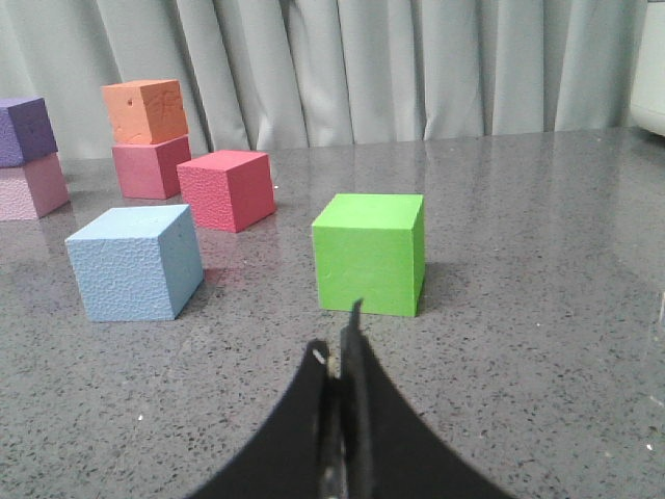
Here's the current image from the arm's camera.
Work out how far the spot at pixel (49, 238) is from the camera's viewpoint. Measure in centimeters. Leave out the unit. Answer: 49.0
I want to know how far the spot at pixel (485, 81) is from the spot at pixel (49, 238). Measure in centimeters. Leave out the unit. Answer: 58.7
camera to the spot at pixel (608, 23) distance pls
Measure in centimeters. Leave out the unit. Answer: 67.5
